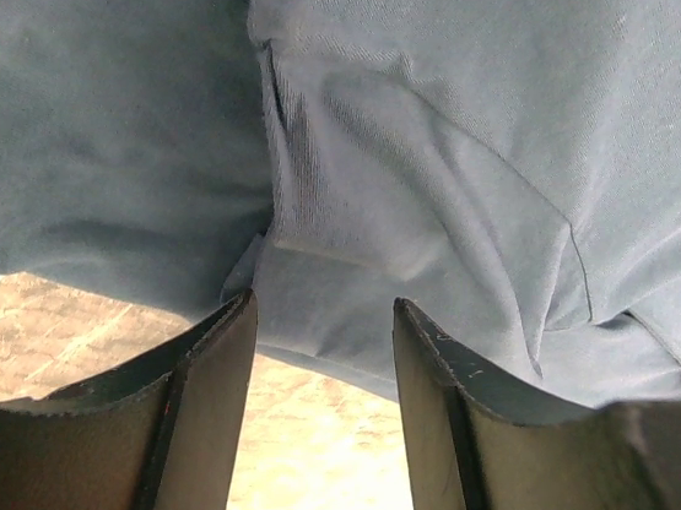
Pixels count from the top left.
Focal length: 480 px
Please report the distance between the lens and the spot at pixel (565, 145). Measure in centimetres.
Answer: 17.0 centimetres
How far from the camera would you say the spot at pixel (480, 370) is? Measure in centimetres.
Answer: 8.8 centimetres
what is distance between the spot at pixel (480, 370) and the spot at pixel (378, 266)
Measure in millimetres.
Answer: 90 millimetres
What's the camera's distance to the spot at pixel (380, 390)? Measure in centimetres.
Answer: 23.8 centimetres
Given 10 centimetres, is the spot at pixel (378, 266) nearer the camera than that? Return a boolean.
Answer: false
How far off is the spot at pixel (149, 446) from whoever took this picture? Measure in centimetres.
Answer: 7.0 centimetres
